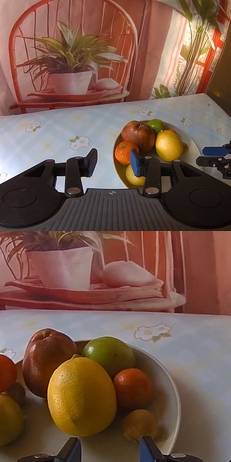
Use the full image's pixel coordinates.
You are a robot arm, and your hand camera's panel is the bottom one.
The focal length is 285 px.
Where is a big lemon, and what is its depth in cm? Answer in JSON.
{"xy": [81, 396], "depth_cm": 20.8}
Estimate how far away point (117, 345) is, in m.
0.259
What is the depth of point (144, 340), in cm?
33.2
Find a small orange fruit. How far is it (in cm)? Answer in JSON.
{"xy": [134, 388], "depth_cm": 23.3}
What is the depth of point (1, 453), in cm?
24.1
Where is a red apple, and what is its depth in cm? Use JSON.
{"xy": [47, 362], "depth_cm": 25.1}
